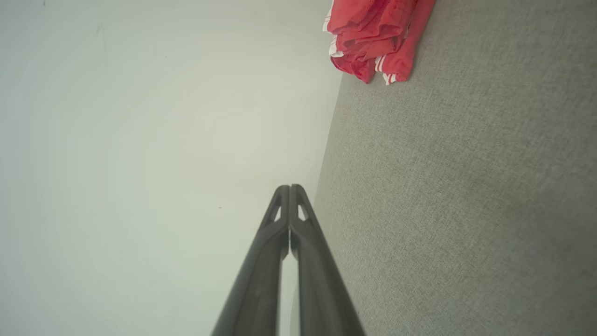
<question>In this image, which is closer: the spot at pixel (477, 230) or the garment at (378, 37)?</question>
<answer>The spot at pixel (477, 230).</answer>
<question>How far does the spot at pixel (163, 303) lie from the point of view of this shot? Give it in mm. No need to be exact.</question>
<answer>768 mm.</answer>
<question>camera to the spot at pixel (523, 288) distance pls
Give it in mm. No need to be exact.</question>
<answer>120 mm.</answer>
